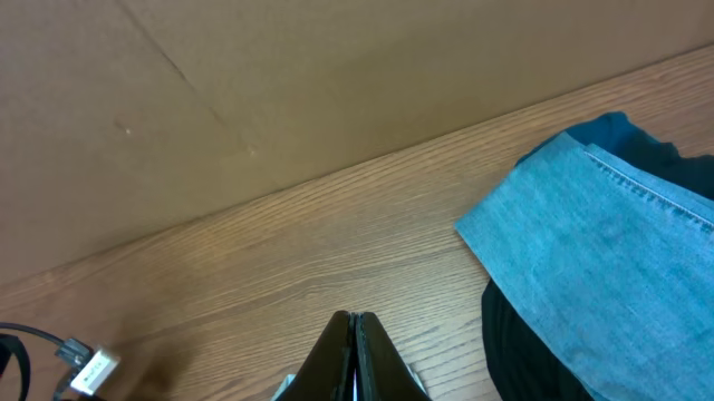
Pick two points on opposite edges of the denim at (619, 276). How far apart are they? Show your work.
Physical span ≈ 21.2 cm
Endpoints: (546, 344), (706, 198)
Apparent span = √((706 − 546)² + (344 − 198)²) = 217 px
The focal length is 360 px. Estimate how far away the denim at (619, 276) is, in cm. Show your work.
Depth = focal length × physical span ÷ apparent span = 360 × 21.2 ÷ 217 = 35.2 cm
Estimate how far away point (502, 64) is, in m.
0.449
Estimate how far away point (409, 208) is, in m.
0.504
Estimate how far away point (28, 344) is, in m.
0.583
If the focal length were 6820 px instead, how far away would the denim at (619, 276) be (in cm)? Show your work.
Depth = focal length × physical span ÷ apparent span = 6820 × 21.2 ÷ 217 = 666.3 cm
